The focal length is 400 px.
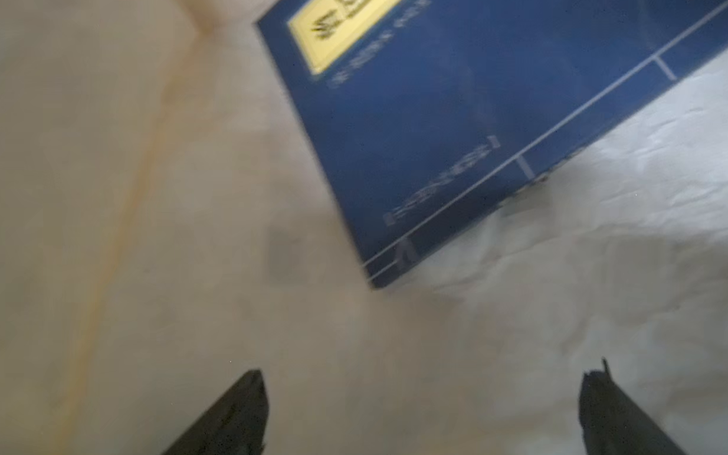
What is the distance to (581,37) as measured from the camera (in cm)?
12.1

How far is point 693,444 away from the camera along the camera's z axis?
4.39 inches

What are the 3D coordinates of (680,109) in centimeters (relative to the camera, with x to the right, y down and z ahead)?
(10.6, -3.6, 11.4)

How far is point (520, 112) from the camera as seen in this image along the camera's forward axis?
0.440 feet

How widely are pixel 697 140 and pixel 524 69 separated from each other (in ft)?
0.201

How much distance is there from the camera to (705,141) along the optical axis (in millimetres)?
112

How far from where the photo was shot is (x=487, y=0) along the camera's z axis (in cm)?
13.4

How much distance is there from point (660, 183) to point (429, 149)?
0.270 feet

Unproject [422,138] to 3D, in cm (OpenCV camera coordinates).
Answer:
(2.4, -3.3, 15.2)

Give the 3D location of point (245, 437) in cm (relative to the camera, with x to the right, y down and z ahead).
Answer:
(-2.4, 4.1, 9.7)

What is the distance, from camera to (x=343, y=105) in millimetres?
169

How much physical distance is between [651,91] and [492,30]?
0.191ft

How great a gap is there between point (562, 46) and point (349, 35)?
0.288 ft

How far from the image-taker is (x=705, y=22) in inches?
4.14

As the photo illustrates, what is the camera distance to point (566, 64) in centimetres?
12.5

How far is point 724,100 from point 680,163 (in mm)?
23

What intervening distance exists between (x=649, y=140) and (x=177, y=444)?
0.149 meters

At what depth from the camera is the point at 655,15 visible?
0.111 meters
